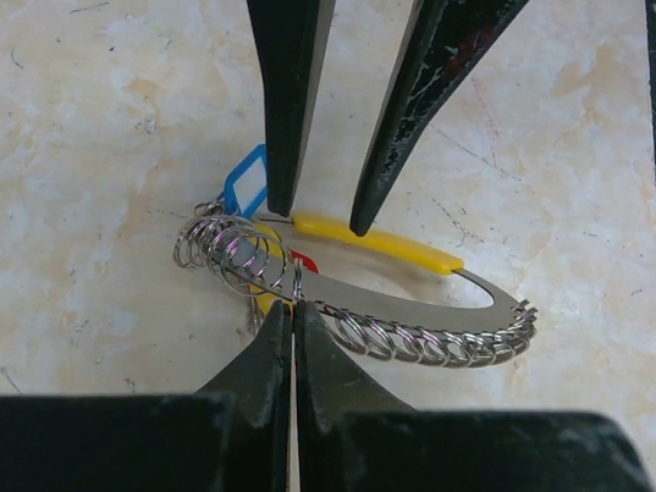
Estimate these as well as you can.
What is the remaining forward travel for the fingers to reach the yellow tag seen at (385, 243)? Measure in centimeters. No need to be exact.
7 centimeters
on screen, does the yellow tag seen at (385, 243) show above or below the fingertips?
Above
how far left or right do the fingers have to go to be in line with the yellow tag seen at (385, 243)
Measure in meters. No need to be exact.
Right: 0.04 meters
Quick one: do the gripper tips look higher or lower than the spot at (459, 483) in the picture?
Higher
